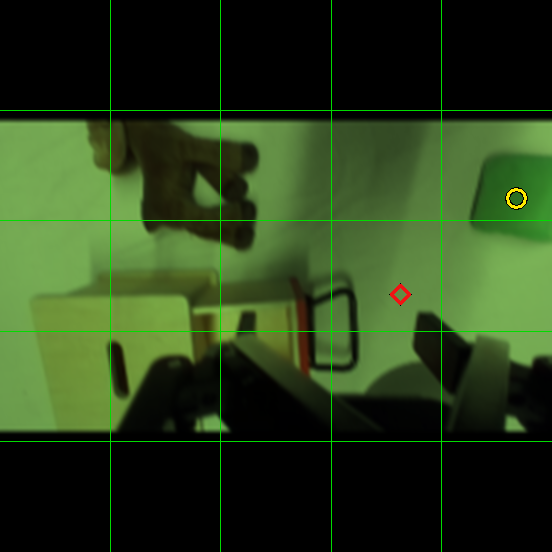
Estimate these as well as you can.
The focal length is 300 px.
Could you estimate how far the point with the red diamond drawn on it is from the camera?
359 mm, roughly.
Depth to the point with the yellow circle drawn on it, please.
298 mm or so.
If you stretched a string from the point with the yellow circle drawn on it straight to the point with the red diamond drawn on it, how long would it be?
They're about 148 mm apart.
